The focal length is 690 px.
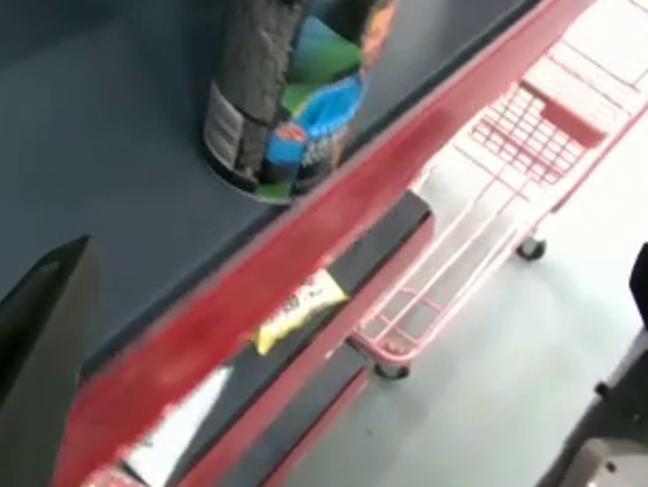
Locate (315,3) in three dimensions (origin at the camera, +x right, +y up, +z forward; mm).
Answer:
(-3, 80, 238)

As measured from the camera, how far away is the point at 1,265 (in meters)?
0.263

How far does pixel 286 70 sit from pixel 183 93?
0.097 m

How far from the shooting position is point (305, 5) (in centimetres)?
23.9

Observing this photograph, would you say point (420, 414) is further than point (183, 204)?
Yes

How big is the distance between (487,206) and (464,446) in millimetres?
598

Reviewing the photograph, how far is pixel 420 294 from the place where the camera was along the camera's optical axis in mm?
1448

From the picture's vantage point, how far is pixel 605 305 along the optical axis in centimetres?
162.5

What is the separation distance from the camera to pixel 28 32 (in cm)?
34.0

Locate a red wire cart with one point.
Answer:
(531, 179)

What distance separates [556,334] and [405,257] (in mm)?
777

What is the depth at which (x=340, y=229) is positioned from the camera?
1.148ft

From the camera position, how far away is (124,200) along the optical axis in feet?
0.968

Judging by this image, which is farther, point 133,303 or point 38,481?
point 133,303

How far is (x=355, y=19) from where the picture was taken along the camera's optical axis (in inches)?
9.77

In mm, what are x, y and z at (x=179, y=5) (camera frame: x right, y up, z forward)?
(-78, 127, 379)

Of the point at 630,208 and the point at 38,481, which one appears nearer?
the point at 38,481

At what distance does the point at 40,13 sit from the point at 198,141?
10.9cm
